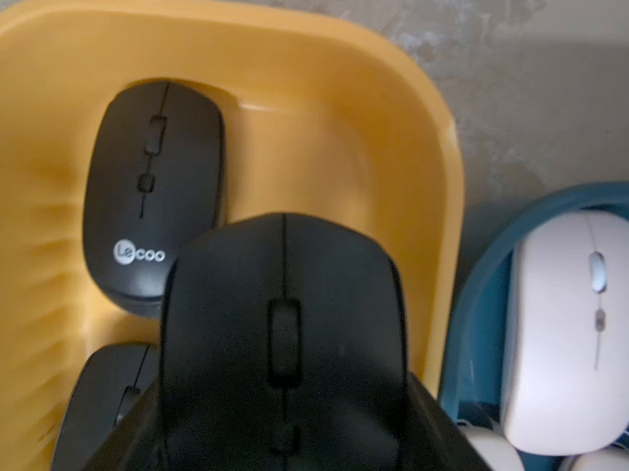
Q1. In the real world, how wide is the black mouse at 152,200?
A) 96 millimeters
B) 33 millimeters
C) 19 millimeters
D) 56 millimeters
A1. D

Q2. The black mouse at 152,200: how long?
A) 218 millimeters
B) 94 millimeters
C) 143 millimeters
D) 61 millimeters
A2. B

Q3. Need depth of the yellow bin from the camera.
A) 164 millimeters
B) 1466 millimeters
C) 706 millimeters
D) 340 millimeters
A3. A

